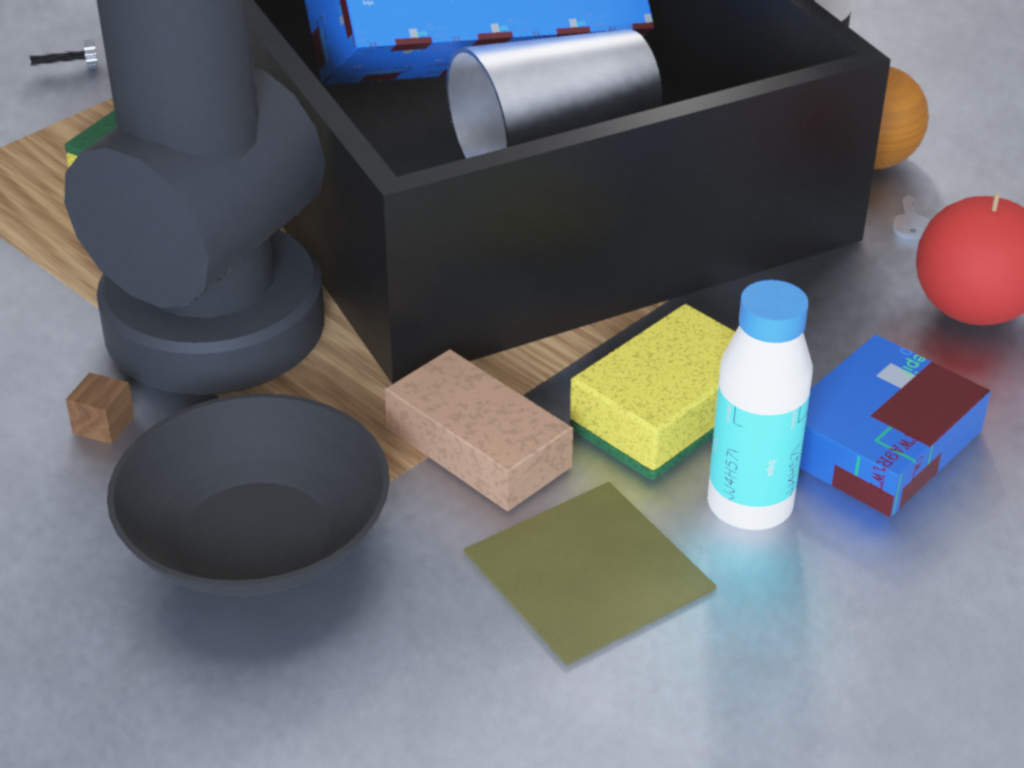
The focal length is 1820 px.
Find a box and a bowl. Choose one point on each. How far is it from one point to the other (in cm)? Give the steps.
Box: pixel (479, 429), depth ≈ 89.2 cm
Bowl: pixel (248, 493), depth ≈ 89.2 cm
Offset in the image plane ≈ 11.8 cm
Depth offset = 89.2 - 89.2 = 0.0 cm
Straight-line distance = √(offset in the image plane² + depth offset²) = √(11.8² + 0.0²) = 11.8 cm
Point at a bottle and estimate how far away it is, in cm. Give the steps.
Pixel: (761, 409)
Edges: (717, 399), (806, 410)
Apparent span = √((806 - 717)² + (410 - 399)²) = 90 px
Real span ≈ 4.1 cm
Distance from the camera = focal length · real span / apparent span = 1820 · 4.1 / 90 = 82.9 cm
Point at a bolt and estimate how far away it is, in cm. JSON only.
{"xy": [69, 56], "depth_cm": 120.5}
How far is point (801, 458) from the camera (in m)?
0.908
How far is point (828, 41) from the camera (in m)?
1.015
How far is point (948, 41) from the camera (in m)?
1.247
